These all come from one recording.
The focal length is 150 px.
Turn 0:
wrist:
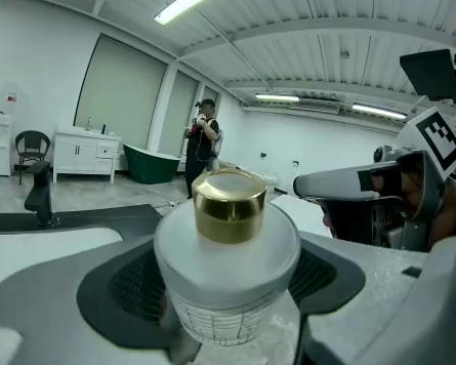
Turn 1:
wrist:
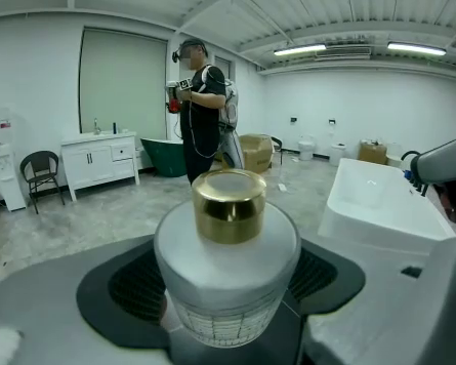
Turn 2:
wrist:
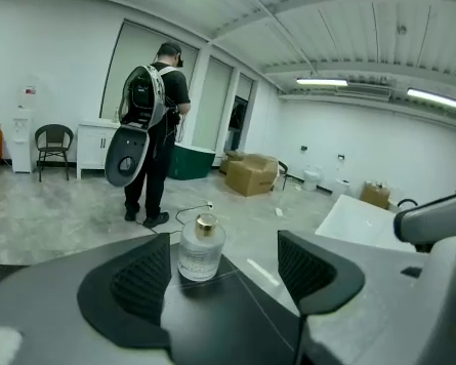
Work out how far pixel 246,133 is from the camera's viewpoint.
About 419 centimeters
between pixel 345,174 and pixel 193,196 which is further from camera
Pixel 345,174
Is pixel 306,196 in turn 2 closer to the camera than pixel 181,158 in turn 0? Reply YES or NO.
YES
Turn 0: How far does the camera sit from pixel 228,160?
About 565 centimeters
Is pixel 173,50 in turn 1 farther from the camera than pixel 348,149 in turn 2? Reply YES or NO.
NO
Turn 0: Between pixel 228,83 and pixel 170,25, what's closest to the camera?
Pixel 170,25
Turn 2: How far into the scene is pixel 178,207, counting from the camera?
About 183 centimeters
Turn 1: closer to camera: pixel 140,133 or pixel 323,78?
Pixel 140,133
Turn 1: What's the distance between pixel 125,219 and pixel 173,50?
About 305 centimeters
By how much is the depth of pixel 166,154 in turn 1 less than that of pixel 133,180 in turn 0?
49 centimeters
